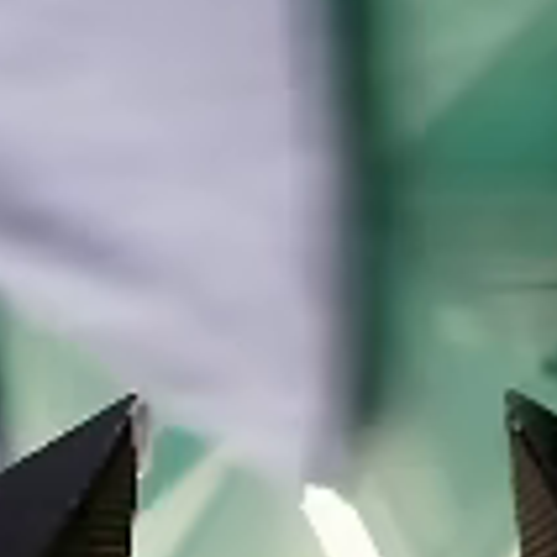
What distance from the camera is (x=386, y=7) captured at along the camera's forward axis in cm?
15.5

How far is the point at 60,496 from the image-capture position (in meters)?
0.13

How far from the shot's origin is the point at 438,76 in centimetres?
15.6

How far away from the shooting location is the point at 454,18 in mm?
151

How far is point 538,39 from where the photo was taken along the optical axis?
0.15 m

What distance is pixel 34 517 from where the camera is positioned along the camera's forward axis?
0.405ft

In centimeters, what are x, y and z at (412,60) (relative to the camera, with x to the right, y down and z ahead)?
(1.8, -2.9, 15.7)

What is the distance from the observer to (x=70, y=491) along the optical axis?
5.14 inches

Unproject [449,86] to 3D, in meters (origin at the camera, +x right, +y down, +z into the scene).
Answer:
(0.022, -0.025, 0.157)

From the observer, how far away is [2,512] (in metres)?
0.12

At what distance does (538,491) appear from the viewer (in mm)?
156
